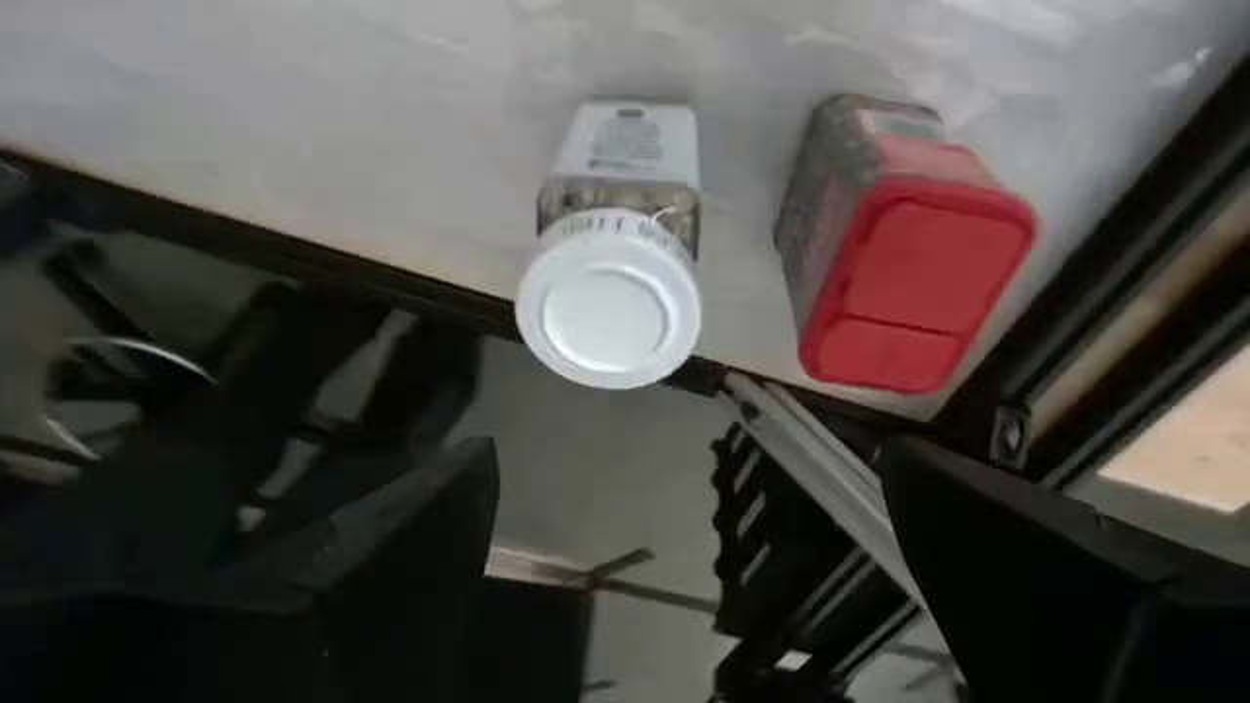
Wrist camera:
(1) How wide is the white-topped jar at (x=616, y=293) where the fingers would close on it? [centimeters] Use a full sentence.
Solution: The white-topped jar at (x=616, y=293) has a width of 4.0 centimeters.
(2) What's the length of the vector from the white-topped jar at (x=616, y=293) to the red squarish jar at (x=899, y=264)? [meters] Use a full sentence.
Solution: Going straight from the white-topped jar at (x=616, y=293) to the red squarish jar at (x=899, y=264) covers 0.077 meters.
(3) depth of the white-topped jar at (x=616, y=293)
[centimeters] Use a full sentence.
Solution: The white-topped jar at (x=616, y=293) is at a depth of 14.9 centimeters.
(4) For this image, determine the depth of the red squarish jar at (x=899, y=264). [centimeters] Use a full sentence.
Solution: Measured from the camera, the red squarish jar at (x=899, y=264) is 16.7 centimeters away.
